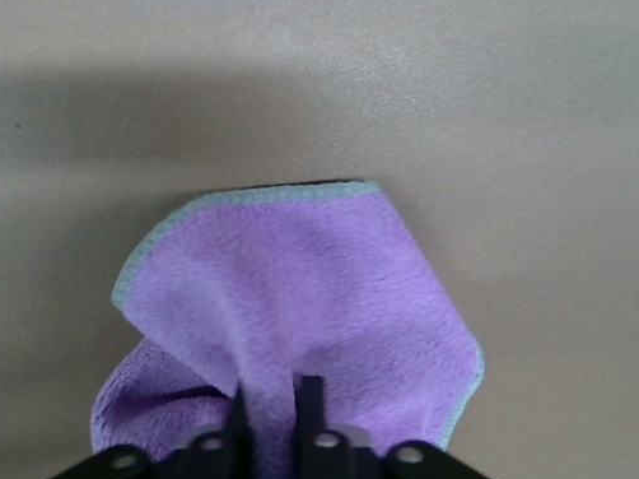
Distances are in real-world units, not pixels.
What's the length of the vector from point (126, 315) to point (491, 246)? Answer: approximately 13.2 cm
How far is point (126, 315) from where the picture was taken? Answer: approximately 15.5 cm
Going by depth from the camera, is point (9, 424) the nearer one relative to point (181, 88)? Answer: no
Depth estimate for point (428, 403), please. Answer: approximately 16.1 cm
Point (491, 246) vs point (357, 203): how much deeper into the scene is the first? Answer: approximately 2.6 cm
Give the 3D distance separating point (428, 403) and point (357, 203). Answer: approximately 6.9 cm
